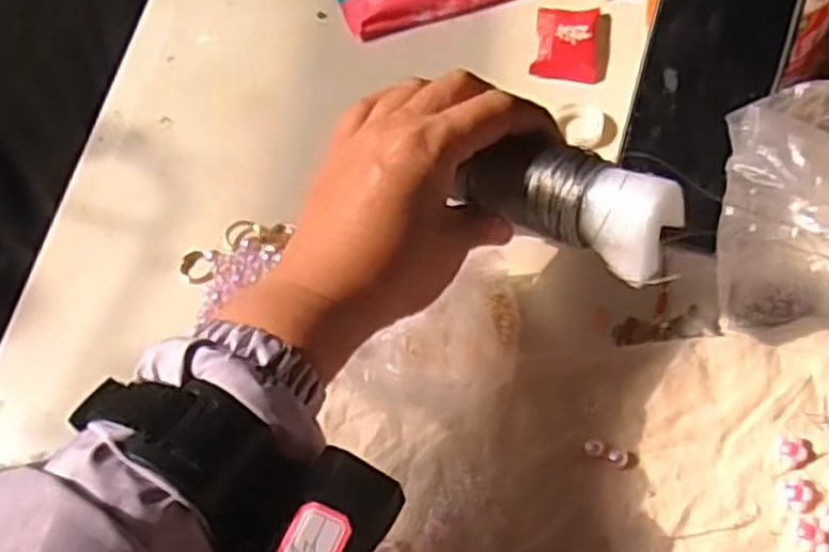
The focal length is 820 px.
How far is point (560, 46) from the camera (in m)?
0.55
